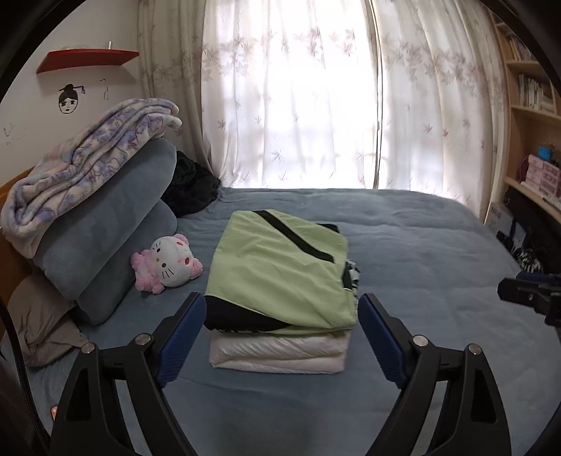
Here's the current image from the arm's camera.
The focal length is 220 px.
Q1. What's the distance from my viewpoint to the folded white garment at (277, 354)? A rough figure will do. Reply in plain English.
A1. Looks like 14 inches.

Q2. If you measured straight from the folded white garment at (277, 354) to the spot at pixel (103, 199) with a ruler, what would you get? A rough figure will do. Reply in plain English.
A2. Roughly 21 inches in a straight line.

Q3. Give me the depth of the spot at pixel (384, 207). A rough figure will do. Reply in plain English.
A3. I'd estimate 36 inches.

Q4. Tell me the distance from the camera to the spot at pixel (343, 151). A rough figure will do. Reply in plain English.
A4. Maybe 42 inches.

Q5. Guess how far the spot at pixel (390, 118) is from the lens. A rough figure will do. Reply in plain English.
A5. About 35 inches.

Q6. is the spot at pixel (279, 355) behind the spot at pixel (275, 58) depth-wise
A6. No

